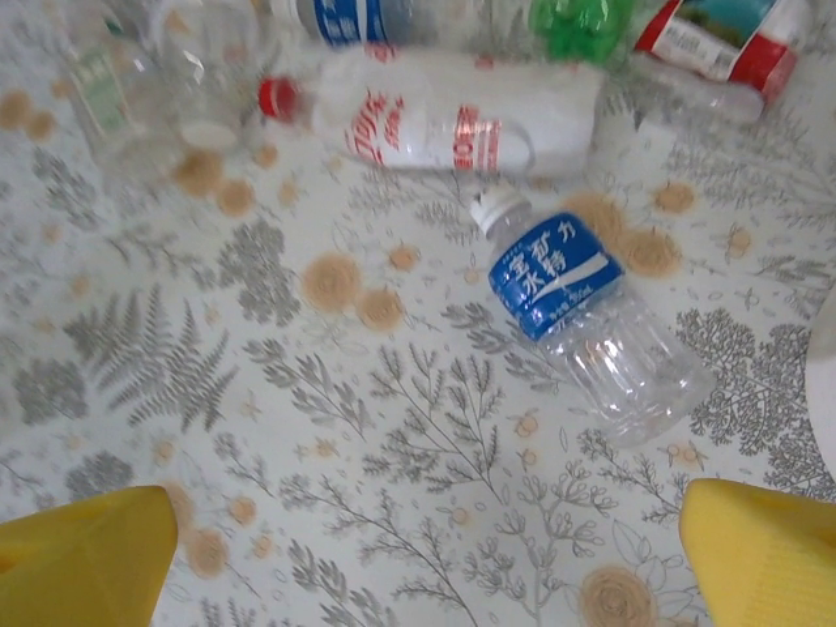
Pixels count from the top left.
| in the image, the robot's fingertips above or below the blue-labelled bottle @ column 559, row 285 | Below. |
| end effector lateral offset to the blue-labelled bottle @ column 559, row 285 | Right 0.07 meters. |
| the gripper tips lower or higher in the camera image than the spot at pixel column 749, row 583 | Higher. |
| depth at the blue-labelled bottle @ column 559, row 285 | 0.26 meters. |
